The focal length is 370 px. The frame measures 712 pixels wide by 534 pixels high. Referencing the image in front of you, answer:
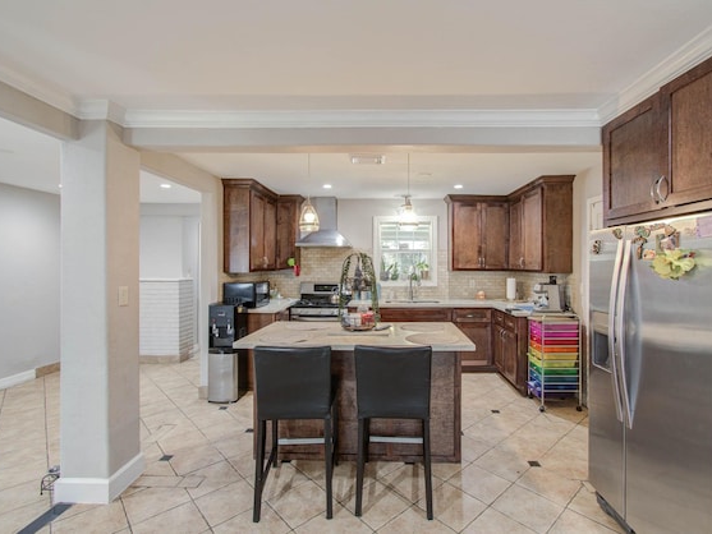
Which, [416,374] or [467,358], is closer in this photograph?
[416,374]

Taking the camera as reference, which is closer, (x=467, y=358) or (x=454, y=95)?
(x=454, y=95)

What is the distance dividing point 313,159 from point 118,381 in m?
2.35

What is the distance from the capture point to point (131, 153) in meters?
2.57

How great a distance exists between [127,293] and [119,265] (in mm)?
199

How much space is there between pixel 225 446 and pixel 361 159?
8.54 feet

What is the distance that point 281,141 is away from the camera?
2.47 m

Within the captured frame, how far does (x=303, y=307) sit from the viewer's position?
16.0ft

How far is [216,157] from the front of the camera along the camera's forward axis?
3.49 meters

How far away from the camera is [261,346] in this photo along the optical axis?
2195mm

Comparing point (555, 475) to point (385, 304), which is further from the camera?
point (385, 304)

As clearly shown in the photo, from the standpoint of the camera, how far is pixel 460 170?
3.87 meters

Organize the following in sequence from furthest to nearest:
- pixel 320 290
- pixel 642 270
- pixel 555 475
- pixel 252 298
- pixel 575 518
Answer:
1. pixel 320 290
2. pixel 252 298
3. pixel 555 475
4. pixel 575 518
5. pixel 642 270

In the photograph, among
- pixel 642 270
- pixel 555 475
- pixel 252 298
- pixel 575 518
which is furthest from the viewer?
pixel 252 298

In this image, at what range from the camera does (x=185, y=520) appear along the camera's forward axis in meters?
2.17

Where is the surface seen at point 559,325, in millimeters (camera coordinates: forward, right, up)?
(3684, 2073, -592)

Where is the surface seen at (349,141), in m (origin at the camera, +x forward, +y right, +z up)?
(2.45, -0.04, 0.83)

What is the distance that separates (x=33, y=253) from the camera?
4.91 meters

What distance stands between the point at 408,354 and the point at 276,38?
5.67 ft

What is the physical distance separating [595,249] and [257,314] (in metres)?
3.41

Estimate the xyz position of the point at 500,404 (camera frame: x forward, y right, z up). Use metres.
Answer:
(3.78, 1.50, -1.42)

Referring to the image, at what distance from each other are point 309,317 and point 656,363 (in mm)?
3649

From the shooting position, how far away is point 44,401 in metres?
4.09
